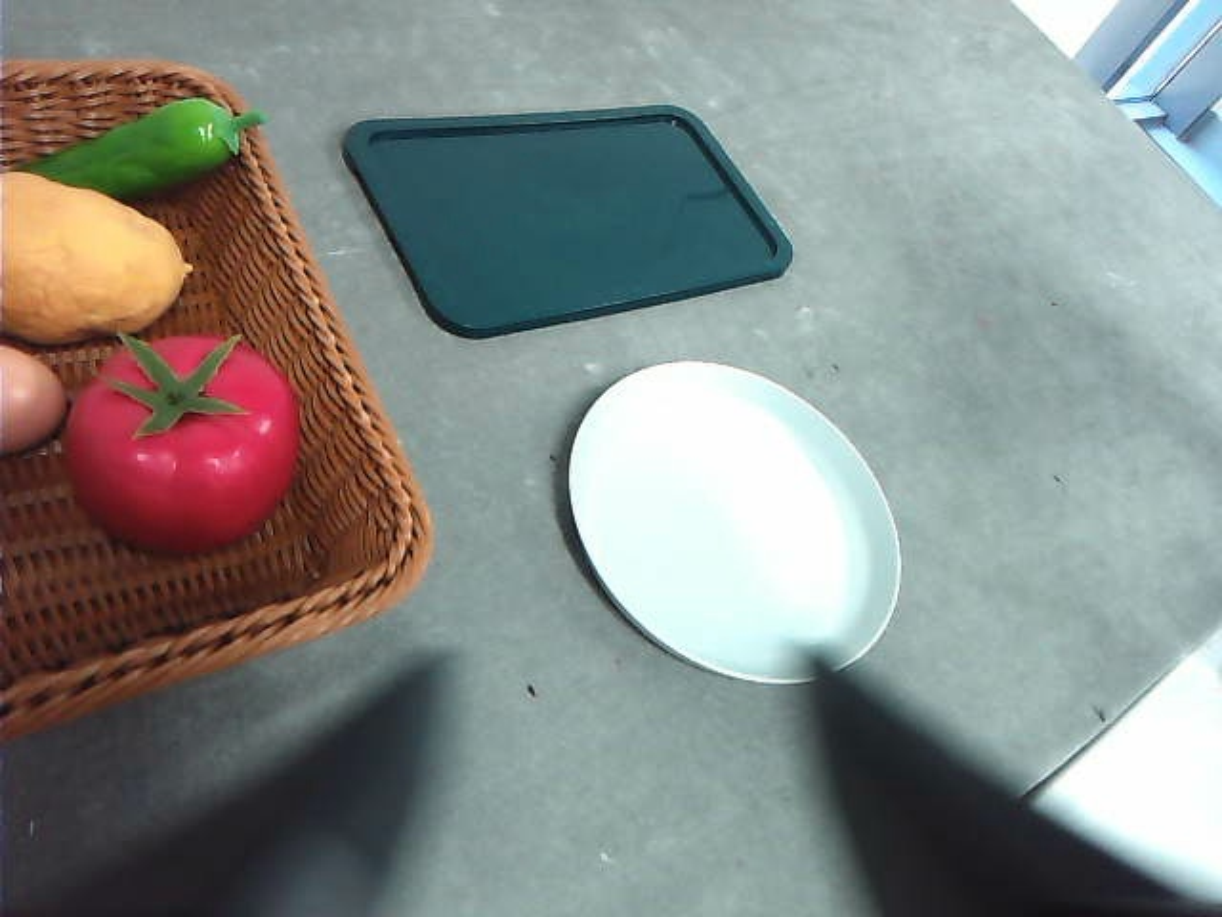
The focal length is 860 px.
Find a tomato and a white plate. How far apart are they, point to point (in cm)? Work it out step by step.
Tomato: pixel (176, 472), depth ~ 30.0 cm
White plate: pixel (736, 526), depth ~ 46.2 cm
Offset in the image plane ~ 21.6 cm
Depth offset = 46.2 - 30.0 = 16.2 cm
Straight-line distance = sqrt(offset in the image plane**2 + depth offset**2) = sqrt(21.6**2 + 16.2**2) = 27.0 cm
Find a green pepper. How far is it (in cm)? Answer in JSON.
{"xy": [180, 142], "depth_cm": 38.3}
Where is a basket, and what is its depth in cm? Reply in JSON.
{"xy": [107, 621], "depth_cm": 32.6}
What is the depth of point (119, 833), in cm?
30.0
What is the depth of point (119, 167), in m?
0.385
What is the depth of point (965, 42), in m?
0.920
